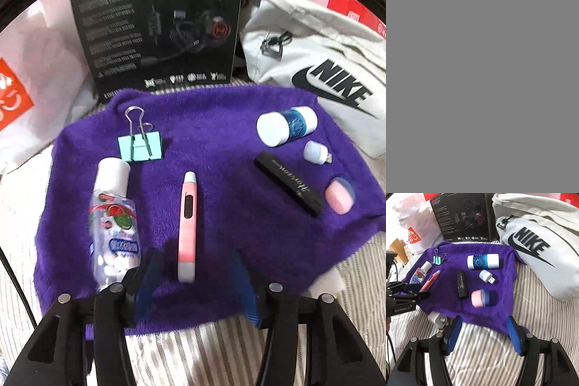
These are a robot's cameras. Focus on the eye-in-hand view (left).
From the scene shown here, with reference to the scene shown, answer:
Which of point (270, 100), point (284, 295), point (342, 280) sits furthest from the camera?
point (270, 100)

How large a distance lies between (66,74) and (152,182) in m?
0.195

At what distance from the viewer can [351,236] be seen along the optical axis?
121 millimetres

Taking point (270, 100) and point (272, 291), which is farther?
point (270, 100)

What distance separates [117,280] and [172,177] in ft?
0.330

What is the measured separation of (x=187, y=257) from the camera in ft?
0.388

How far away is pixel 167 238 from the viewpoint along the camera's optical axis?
14.1 cm

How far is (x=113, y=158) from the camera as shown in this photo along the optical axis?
0.145 meters

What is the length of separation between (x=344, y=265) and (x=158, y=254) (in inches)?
6.93

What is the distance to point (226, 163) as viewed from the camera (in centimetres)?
17.3

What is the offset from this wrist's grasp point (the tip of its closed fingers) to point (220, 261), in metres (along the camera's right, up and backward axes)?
(0.019, -0.008, -0.004)

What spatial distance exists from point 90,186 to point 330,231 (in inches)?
9.50

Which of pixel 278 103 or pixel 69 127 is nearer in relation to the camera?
pixel 69 127

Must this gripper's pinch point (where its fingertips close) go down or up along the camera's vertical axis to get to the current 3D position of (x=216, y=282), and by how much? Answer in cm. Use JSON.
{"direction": "down", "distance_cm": 2.2}

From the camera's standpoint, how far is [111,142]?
181 mm

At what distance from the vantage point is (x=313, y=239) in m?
0.134

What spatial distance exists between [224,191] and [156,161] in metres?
0.072

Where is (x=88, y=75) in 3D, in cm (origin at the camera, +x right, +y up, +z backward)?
(-15.4, 17.7, -19.4)

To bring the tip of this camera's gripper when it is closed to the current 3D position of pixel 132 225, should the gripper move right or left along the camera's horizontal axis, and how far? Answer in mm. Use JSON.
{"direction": "left", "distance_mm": 47}

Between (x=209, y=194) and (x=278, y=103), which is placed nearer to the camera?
(x=209, y=194)

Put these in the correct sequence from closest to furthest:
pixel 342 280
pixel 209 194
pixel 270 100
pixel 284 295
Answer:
1. pixel 284 295
2. pixel 342 280
3. pixel 209 194
4. pixel 270 100

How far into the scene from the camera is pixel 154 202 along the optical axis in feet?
0.509

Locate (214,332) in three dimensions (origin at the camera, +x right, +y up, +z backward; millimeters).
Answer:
(16, -105, -108)

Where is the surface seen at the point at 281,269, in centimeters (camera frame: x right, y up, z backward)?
(7.1, -6.0, -12.4)

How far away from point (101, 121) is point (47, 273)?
15.7cm

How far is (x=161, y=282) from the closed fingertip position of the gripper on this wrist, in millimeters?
35

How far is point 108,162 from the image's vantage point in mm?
143
